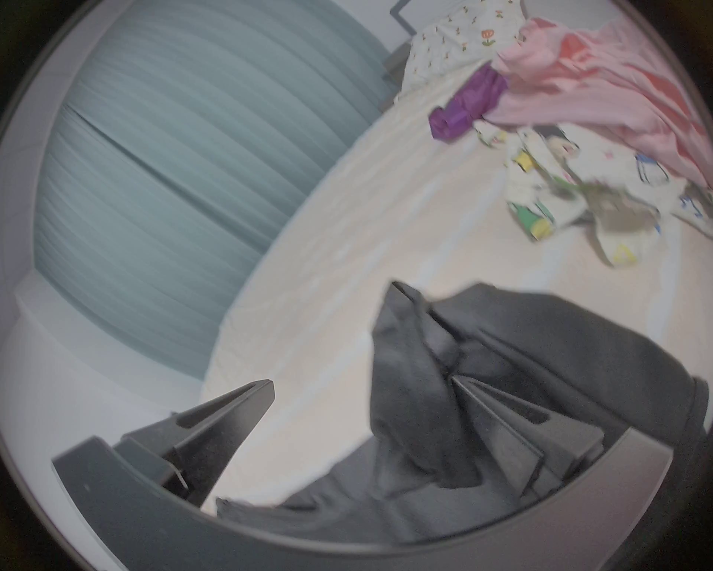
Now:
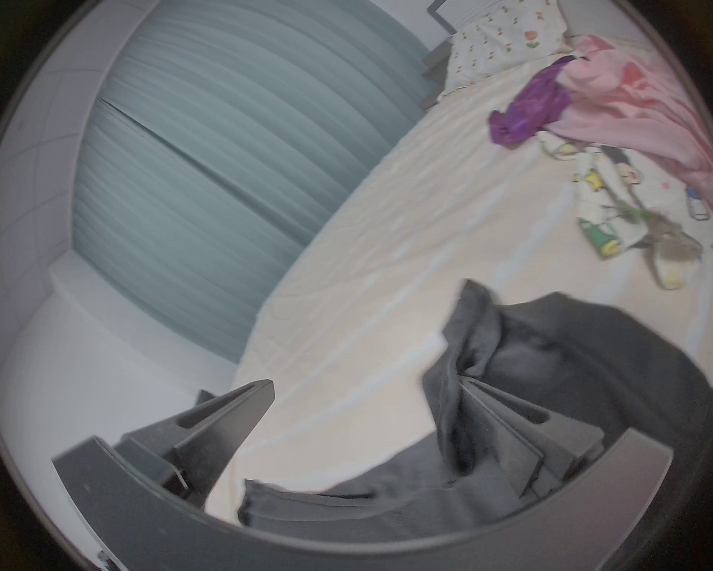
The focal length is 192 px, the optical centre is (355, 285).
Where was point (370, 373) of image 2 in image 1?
[310, 379]
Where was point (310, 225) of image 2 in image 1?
[269, 231]
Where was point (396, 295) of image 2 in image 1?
[334, 297]
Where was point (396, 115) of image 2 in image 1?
[353, 118]
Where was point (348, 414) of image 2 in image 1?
[293, 422]
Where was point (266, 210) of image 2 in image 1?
[223, 218]
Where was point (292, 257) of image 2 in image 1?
[253, 265]
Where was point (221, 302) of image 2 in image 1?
[183, 316]
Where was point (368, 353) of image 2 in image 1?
[309, 358]
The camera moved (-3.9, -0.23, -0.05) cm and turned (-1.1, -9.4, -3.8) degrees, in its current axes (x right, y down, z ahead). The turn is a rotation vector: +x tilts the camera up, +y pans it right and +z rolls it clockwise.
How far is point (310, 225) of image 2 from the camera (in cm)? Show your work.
Match in image 1: (269, 231)
Lens distortion: small
With the camera's turn undone = (269, 231) rotated by (1.1, 9.4, 3.8) degrees = (308, 226)
Disparity in x = 308 − 310 = -2 px, too small to triangulate
Estimated depth ≈ 127.0 cm
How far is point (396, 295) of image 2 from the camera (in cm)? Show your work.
Match in image 1: (334, 297)
Lens distortion: small
With the camera's turn undone = (334, 297) rotated by (1.1, 9.4, 3.8) degrees = (365, 293)
Disparity in x = 365 − 396 = -31 px
Pixels from centre = 365 − 355 = 10 px
Depth = (focal length × move right − pixels from centre × move ahead) ÷ disparity = (192 × (-3.9) − 10 × (-0.05)) ÷ (-31) = (-748.8 − (-0.5)) ÷ (-31) = -748.3 ÷ (-31) = 24.1 cm
